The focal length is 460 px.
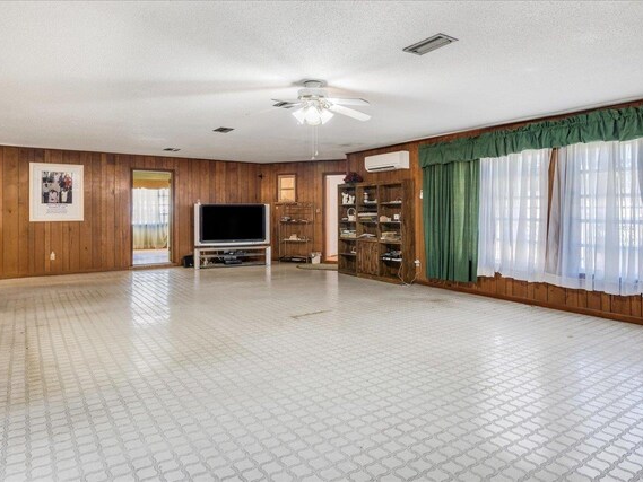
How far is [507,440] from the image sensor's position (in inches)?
93.8

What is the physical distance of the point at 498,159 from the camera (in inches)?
249

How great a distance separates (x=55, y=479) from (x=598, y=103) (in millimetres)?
5814

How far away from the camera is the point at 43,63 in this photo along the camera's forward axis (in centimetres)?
386

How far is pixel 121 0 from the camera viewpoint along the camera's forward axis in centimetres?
275

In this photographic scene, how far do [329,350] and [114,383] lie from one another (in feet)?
5.54

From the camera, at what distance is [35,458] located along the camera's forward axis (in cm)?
226

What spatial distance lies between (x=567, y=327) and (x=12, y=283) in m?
8.38

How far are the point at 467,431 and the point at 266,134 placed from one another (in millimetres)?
5802

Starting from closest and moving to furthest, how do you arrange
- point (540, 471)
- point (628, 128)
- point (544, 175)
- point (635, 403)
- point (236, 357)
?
point (540, 471) → point (635, 403) → point (236, 357) → point (628, 128) → point (544, 175)

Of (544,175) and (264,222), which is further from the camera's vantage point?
(264,222)

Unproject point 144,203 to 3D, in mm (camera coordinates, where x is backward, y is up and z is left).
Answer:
(-14394, 1161, 5517)

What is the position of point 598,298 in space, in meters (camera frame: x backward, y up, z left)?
(-5.29, -0.68, -3.25)

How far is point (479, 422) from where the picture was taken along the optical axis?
2.59m

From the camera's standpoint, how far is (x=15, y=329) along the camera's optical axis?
476cm

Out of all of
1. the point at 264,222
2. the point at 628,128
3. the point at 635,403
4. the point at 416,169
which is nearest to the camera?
the point at 635,403

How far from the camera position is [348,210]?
9216 mm

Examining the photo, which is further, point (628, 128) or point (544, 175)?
point (544, 175)

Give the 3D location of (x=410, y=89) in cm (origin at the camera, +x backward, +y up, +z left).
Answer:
(-466, 155, -91)

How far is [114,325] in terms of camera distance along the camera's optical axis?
491 centimetres

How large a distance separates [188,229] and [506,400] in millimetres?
8746

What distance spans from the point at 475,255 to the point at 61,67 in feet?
18.0

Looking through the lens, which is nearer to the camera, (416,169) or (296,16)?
(296,16)
